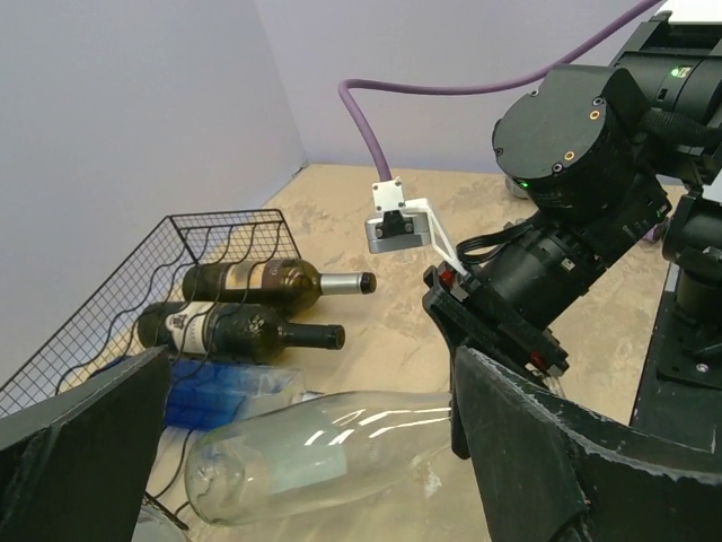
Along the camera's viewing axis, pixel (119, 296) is 79 cm out.
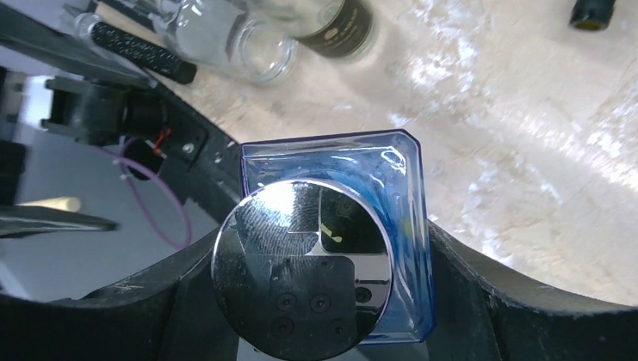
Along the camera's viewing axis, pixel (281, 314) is 9 cm out.
